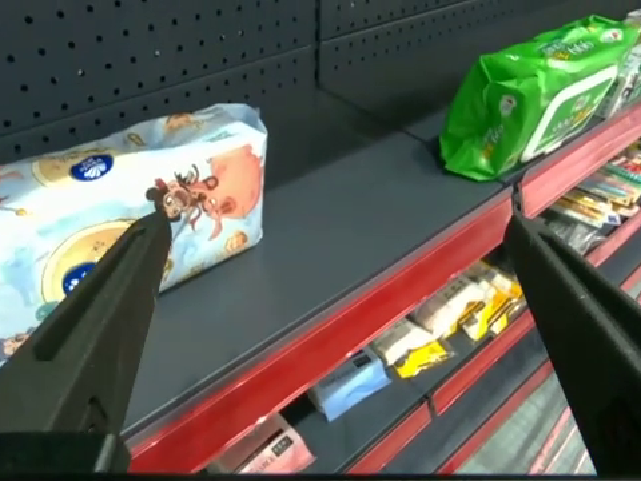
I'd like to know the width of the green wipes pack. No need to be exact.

About 10 cm

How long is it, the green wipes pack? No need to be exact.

About 20 cm

